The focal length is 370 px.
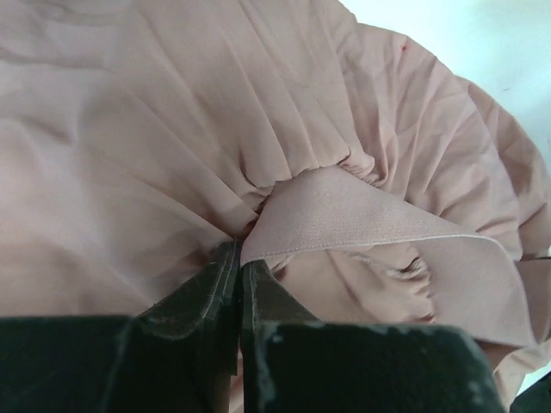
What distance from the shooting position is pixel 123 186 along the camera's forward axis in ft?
0.478

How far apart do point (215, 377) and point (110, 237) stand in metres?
0.096

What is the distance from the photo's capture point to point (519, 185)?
0.806 feet

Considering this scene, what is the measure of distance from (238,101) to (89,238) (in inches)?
3.33

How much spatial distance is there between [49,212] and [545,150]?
1.159 feet

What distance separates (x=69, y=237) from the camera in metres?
0.146

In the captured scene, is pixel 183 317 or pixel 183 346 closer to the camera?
pixel 183 346

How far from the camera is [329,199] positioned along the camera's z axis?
0.159 meters

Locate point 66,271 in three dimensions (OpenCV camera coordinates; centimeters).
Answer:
(-8.6, 2.7, 14.8)

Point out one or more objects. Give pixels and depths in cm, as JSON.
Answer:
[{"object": "flat elastic waistband", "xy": [367, 224], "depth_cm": 15.6}]

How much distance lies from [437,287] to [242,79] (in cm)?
14.3

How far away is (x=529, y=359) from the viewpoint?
22.0 centimetres

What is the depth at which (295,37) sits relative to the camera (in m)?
0.176

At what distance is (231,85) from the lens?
0.526 feet

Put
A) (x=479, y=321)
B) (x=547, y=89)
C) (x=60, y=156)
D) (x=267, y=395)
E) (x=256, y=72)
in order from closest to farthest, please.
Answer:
(x=267, y=395)
(x=60, y=156)
(x=256, y=72)
(x=479, y=321)
(x=547, y=89)

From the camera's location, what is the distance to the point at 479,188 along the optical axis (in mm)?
209

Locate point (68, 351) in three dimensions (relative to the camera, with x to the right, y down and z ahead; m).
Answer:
(-0.018, 0.012, 0.031)

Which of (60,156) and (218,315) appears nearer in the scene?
(218,315)
